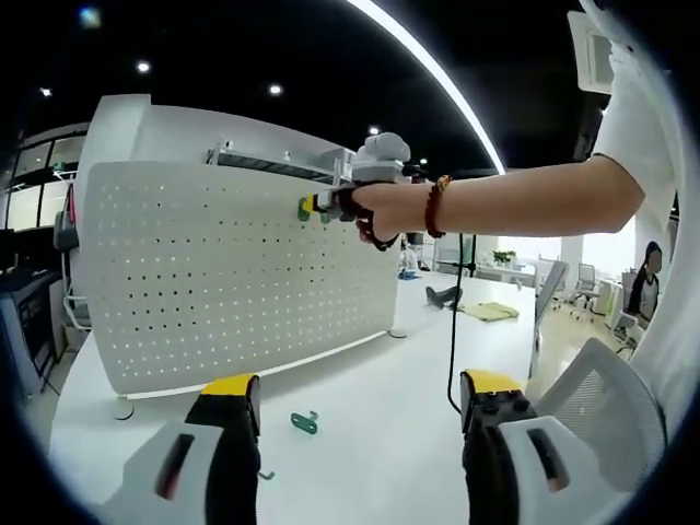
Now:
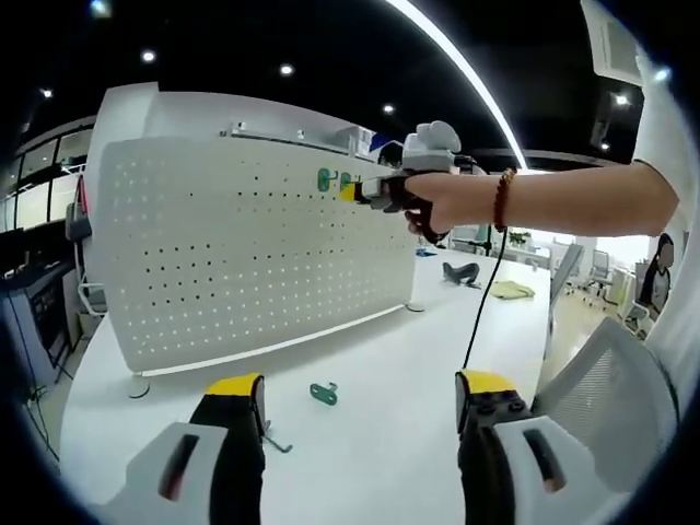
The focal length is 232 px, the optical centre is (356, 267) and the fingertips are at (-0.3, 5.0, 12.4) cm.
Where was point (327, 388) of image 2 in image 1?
[308, 417]
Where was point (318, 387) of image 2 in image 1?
[299, 416]
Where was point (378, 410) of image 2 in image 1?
[360, 439]
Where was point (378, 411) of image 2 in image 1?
[360, 440]
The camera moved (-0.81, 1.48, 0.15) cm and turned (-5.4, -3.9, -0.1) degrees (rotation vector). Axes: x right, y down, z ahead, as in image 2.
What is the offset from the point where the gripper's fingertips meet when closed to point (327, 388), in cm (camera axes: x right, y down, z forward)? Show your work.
Match in image 1: (308, 417)
Lens distortion: too large to triangulate
Depth by eye ≈ 31.9 cm
Right of the camera ≈ -4.3 cm
Down from the camera ≈ 18.4 cm
Offset = (right, down, depth) - fingertips = (-4.3, 18.4, 31.9) - (-0.3, 5.0, 12.4) = (-4.0, 13.4, 19.5) cm
Between the fingers? no
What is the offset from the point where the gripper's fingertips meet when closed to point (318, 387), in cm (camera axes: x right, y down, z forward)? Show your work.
Match in image 1: (299, 416)
Lens distortion: too large to triangulate
Depth by eye ≈ 29.1 cm
Right of the camera ≈ -5.2 cm
Down from the camera ≈ 16.8 cm
Offset = (right, down, depth) - fingertips = (-5.2, 16.8, 29.1) - (-0.3, 5.0, 12.4) = (-4.9, 11.8, 16.7) cm
Between the fingers? no
